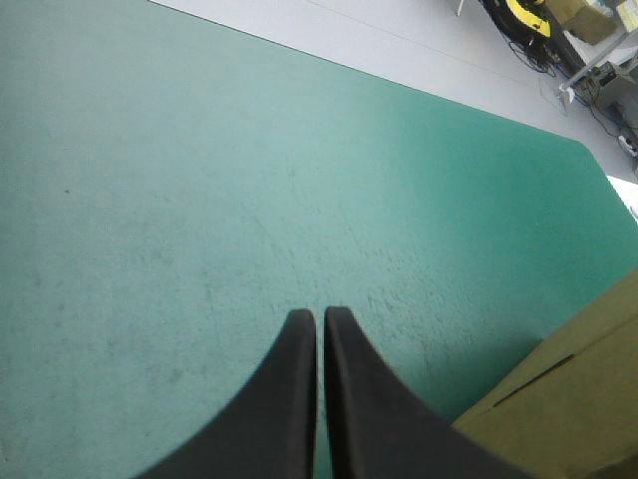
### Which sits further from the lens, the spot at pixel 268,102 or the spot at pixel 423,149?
The spot at pixel 423,149 is deeper.

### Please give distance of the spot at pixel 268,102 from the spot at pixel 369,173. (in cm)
My estimate is 13.2 centimeters.

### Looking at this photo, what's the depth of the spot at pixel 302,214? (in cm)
I'd say 44.8 centimeters.

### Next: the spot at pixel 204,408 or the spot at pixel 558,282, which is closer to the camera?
The spot at pixel 204,408, I think.

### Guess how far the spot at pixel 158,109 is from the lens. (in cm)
It's roughly 42.8 centimeters from the lens.

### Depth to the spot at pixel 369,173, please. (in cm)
It's about 54.1 centimeters away.

